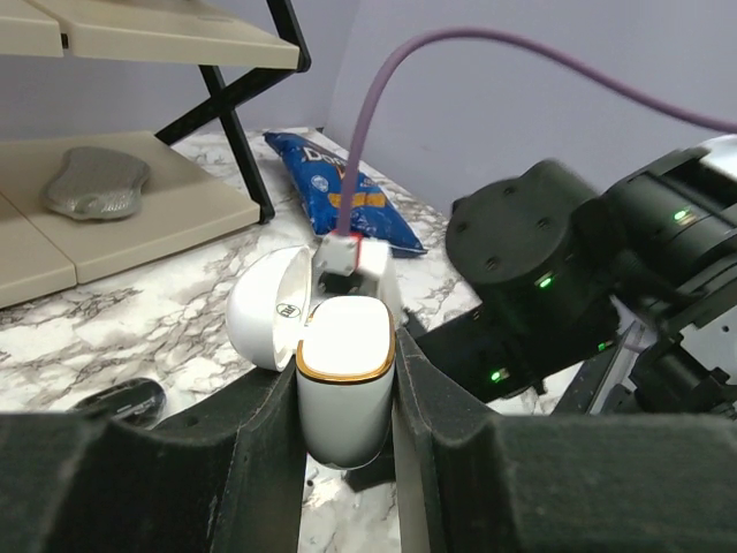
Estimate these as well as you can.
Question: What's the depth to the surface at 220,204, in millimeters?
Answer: 563mm.

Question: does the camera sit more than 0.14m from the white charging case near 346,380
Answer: No.

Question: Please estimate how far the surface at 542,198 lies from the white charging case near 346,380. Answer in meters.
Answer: 0.143m.

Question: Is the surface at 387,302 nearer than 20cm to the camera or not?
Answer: No.

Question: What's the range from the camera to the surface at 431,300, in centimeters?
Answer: 61.1cm.

